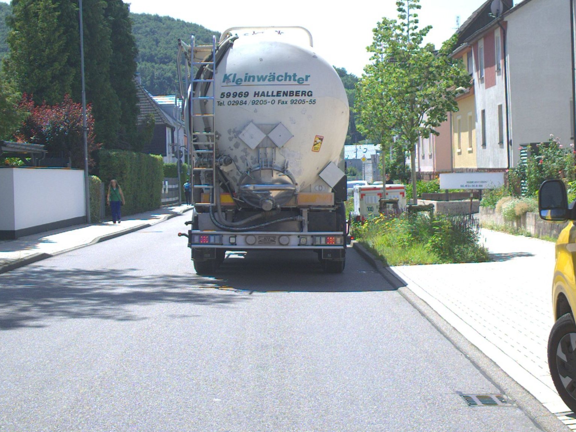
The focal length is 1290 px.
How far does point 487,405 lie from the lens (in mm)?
8914

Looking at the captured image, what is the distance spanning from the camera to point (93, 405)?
29.1 ft

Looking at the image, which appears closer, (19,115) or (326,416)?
(326,416)

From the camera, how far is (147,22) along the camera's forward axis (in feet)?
215

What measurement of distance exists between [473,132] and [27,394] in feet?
177

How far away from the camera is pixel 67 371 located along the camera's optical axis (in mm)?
10489

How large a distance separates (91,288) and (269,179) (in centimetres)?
300

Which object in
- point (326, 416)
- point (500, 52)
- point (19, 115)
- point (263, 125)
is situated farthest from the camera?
point (500, 52)

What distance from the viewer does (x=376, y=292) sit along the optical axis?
17.8 metres

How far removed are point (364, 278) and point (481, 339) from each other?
8096 mm

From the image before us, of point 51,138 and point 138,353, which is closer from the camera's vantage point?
point 138,353

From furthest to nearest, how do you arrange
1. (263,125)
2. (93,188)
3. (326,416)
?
(93,188) > (263,125) > (326,416)

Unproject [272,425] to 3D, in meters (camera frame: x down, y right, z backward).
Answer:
(1.31, -0.10, -8.09)

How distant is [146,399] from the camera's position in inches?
361

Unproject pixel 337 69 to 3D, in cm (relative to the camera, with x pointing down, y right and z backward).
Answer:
(-214, 72, -1898)

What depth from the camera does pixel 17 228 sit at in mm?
33319

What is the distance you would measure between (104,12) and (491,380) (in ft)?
163

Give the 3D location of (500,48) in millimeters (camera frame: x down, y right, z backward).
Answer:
(-6621, 8429, -51234)

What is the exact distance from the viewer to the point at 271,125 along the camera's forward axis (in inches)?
732

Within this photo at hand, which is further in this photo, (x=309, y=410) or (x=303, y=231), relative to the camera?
(x=303, y=231)

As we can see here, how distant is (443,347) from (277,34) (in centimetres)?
828

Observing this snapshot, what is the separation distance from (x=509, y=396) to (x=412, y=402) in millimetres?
767

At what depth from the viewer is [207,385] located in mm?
9861
